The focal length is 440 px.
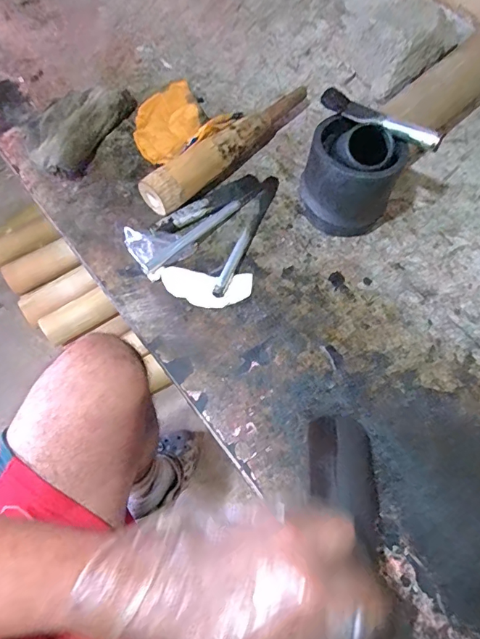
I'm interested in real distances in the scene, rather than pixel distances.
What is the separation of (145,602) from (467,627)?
0.30m

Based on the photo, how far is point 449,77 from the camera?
0.57m

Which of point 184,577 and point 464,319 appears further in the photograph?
point 464,319

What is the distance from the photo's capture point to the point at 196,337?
1.576 ft

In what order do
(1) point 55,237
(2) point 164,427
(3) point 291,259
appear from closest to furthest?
(3) point 291,259 < (2) point 164,427 < (1) point 55,237

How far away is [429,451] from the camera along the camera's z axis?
0.44 metres

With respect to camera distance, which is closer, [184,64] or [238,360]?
[238,360]

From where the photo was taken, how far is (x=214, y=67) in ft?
2.22

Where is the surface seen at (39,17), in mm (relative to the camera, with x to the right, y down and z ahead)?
(-320, -483, 698)

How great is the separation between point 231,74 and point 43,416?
562 millimetres

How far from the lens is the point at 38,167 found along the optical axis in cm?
56.9

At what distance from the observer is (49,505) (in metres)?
0.39

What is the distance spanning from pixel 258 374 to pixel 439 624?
0.27m

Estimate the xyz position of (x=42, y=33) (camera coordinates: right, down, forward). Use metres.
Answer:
(-0.311, -0.450, 0.688)

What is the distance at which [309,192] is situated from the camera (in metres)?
0.52

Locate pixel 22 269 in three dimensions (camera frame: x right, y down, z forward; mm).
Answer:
(-510, -118, 1027)

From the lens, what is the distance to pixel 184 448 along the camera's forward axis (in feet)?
2.97

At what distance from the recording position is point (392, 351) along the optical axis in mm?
481

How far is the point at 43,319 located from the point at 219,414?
658 millimetres

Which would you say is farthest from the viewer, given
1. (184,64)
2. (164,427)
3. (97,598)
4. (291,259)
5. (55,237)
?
(55,237)

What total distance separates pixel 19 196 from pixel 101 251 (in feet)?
2.70

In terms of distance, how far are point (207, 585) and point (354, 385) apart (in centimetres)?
26.6

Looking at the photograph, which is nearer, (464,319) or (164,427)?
(464,319)
